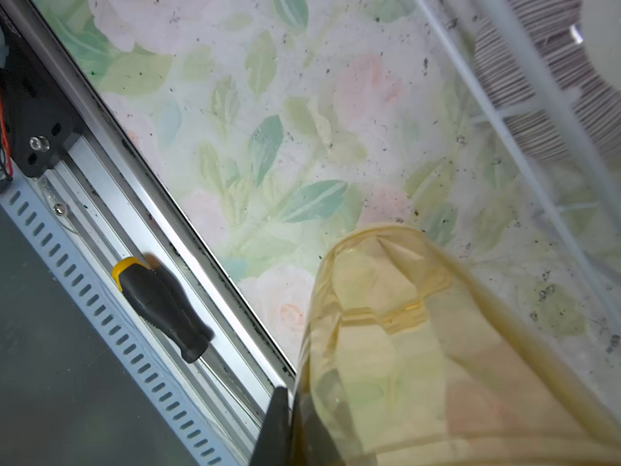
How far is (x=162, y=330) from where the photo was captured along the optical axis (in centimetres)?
22.2

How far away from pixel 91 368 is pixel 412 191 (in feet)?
1.079

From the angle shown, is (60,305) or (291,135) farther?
(60,305)

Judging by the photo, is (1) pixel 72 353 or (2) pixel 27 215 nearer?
(2) pixel 27 215

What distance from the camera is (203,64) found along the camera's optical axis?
0.202m

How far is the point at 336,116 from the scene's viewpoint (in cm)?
19.7

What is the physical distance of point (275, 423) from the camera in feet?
0.234

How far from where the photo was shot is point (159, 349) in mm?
250

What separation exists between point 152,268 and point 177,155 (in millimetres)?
94

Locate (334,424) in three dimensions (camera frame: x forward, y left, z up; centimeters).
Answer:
(6.9, -0.6, -4.4)

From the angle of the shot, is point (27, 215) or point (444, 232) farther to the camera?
point (27, 215)

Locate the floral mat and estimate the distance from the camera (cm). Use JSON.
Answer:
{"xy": [250, 103], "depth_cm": 20.3}

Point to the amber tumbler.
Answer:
(424, 352)

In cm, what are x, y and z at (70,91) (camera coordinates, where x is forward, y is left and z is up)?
(21.5, 18.9, 10.4)

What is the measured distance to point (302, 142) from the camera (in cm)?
20.3

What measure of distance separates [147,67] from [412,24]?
18.6 cm

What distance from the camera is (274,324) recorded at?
0.761 ft

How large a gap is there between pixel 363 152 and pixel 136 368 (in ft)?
0.889

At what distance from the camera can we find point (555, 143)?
0.144 m
